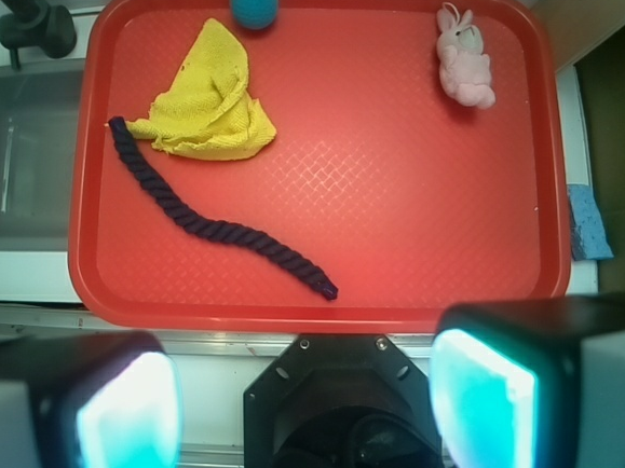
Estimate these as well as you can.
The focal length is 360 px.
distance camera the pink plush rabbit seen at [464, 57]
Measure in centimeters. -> 27.5 cm from the camera.
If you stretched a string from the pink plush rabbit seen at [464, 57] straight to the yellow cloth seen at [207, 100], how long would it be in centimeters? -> 20.7 cm or so.
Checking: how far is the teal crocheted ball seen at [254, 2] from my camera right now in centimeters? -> Estimated at 27.5 cm.
